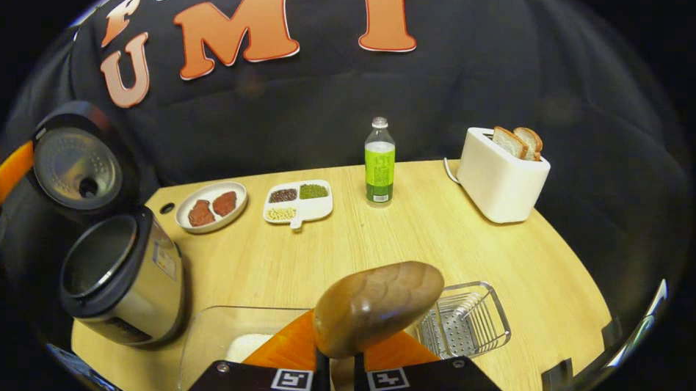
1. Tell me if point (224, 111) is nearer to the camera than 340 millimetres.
no
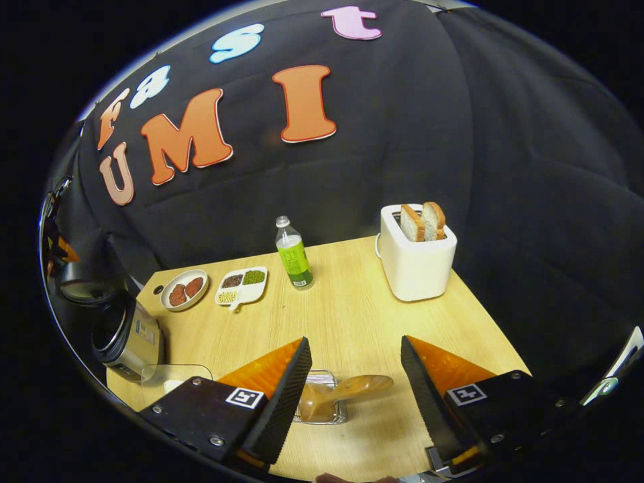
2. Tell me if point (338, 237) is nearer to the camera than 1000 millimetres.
yes
